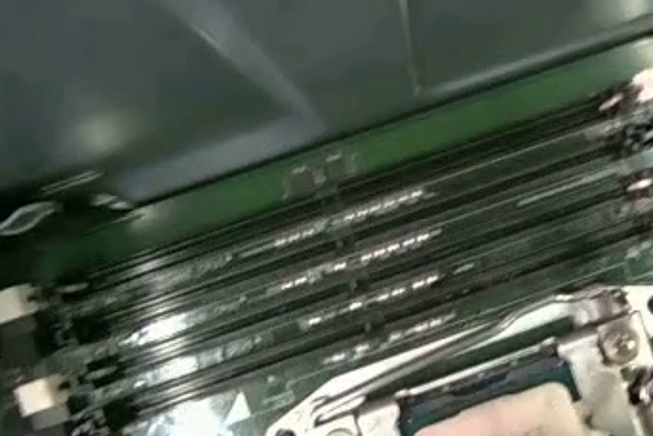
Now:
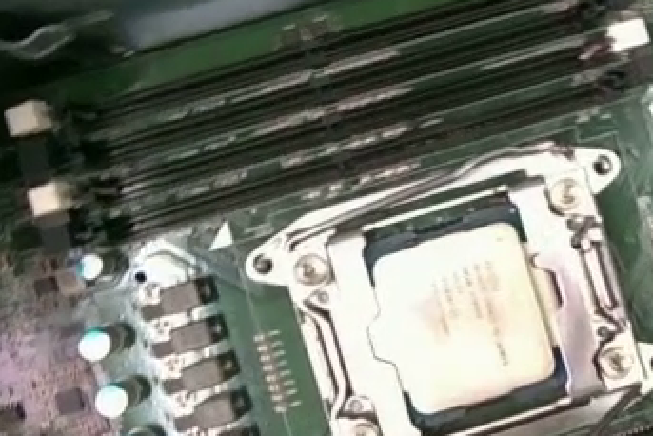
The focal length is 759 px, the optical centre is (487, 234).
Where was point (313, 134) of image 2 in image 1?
[334, 290]
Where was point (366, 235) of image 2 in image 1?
[399, 401]
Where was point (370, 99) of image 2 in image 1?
[396, 246]
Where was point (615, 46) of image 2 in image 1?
out of view
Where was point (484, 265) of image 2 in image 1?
[534, 432]
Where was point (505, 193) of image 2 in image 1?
[553, 346]
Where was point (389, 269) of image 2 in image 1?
out of view
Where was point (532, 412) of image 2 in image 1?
out of view
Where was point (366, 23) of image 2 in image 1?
[387, 161]
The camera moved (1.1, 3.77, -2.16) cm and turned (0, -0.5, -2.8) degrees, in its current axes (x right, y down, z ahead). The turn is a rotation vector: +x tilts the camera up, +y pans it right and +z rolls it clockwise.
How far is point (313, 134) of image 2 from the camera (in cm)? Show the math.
In image 1: (334, 290)
Lens distortion: small
Without the rotation = (334, 290) rotated by (0, 0.5, 2.8) degrees = (338, 283)
Parallax in y = 283 - 134 = 149 px
Pixels from centre = 283 - 234 = 49 px
Depth = (focal length · move down - pixels from centre · move ahead) / parallax = (759 · 3.77 - 49 · (-2.16)) / 149 = (2861.43 - (-105.84)) / 149 = 2967.27 / 149 = 19.9 cm
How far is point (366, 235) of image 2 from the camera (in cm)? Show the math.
In image 1: (399, 401)
Lens distortion: small
Without the rotation = (399, 401) rotated by (0, 0.5, 2.8) degrees = (398, 396)
Parallax in y = 396 - 235 = 161 px
Pixels from centre = 396 - 234 = 162 px
Depth = (focal length · move down - pixels from centre · move ahead) / parallax = (759 · 3.77 - 162 · (-2.16)) / 161 = (2861.43 - (-349.92)) / 161 = 3211.35 / 161 = 19.9 cm
